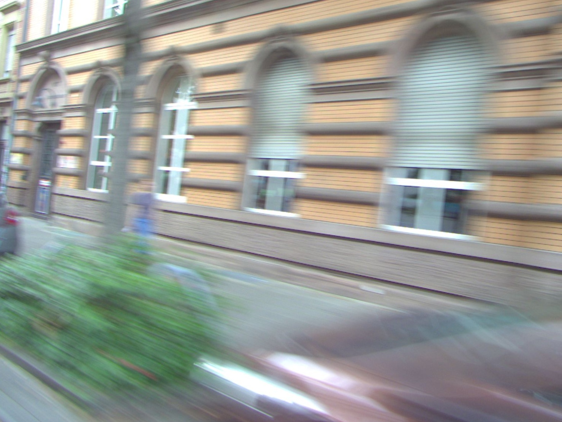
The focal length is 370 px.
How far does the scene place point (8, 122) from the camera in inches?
580

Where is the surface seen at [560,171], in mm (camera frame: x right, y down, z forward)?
(3522, -486, 4512)

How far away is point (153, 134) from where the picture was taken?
393 inches

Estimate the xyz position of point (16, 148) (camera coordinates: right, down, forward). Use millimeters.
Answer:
(-9451, -2122, 14227)

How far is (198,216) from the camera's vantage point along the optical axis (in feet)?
28.2

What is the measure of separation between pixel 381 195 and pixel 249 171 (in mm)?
3132

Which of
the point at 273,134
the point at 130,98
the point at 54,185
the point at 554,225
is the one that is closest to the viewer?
the point at 130,98

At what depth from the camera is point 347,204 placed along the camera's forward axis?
648cm

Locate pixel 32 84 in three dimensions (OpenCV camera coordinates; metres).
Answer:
(-8.64, -4.23, 13.84)

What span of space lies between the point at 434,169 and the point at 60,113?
12.2 meters

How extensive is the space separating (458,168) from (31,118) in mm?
14453

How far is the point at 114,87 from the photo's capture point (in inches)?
163

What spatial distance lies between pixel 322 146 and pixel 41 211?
1162cm

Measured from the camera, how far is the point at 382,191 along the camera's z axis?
6294 mm

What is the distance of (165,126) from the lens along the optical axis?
10.1m

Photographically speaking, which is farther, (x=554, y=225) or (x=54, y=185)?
(x=54, y=185)

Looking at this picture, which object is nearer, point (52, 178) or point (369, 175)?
point (369, 175)

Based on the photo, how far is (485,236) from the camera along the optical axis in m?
5.22

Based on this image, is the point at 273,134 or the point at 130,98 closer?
the point at 130,98

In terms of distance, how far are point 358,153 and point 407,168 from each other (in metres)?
0.87

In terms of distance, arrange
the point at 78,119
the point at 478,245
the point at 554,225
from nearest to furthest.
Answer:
1. the point at 554,225
2. the point at 478,245
3. the point at 78,119

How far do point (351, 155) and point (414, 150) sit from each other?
3.50ft

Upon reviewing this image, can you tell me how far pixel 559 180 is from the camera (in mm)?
4549
